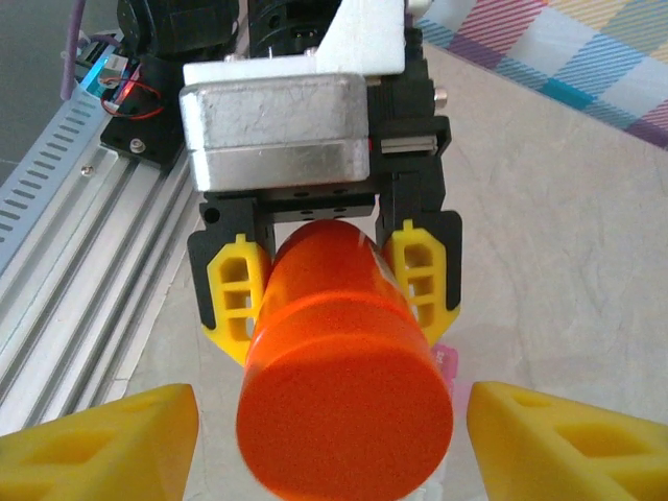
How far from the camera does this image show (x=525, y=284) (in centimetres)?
46.7

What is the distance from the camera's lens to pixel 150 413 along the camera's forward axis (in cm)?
7.4

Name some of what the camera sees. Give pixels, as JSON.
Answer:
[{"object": "pink pill box", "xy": [448, 364]}]

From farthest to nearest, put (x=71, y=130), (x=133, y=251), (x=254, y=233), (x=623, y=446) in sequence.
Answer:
1. (x=71, y=130)
2. (x=133, y=251)
3. (x=254, y=233)
4. (x=623, y=446)

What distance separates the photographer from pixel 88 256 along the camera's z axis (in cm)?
35.1

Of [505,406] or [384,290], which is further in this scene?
[384,290]

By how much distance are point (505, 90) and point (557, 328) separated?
0.346 m

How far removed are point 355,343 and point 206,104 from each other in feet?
0.189

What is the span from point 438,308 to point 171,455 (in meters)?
0.108

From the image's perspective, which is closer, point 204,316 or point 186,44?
point 204,316

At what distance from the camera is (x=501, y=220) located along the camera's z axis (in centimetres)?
49.3

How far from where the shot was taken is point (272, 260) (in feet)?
0.552

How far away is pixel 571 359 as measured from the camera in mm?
446

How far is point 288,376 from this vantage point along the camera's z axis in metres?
0.080

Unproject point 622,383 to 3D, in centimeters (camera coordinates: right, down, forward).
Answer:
(32.7, 14.7, 45.2)

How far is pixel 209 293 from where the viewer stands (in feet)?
0.505

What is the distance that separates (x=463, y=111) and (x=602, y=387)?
0.372 meters

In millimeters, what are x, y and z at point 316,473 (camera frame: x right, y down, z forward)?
(-3, 47, 86)
